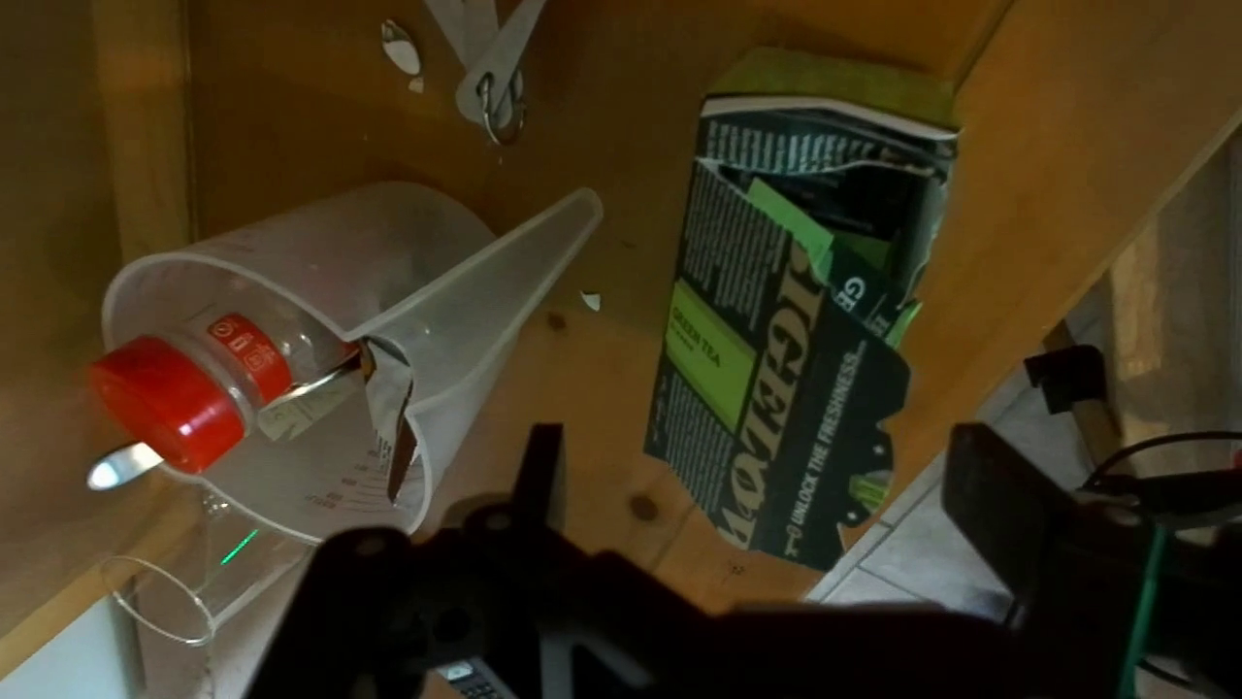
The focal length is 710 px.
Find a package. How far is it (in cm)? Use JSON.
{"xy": [826, 151], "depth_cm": 19.1}
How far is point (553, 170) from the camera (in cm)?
31.5
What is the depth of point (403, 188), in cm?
32.6
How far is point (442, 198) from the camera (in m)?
0.33
